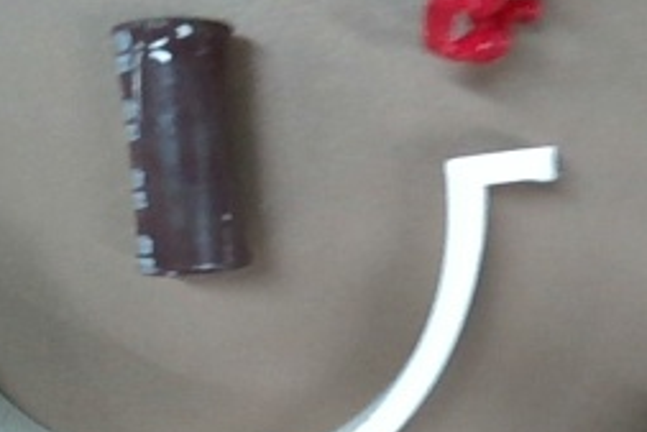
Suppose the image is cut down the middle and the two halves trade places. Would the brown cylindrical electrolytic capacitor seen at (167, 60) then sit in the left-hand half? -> no
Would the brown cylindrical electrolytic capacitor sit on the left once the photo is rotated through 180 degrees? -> no
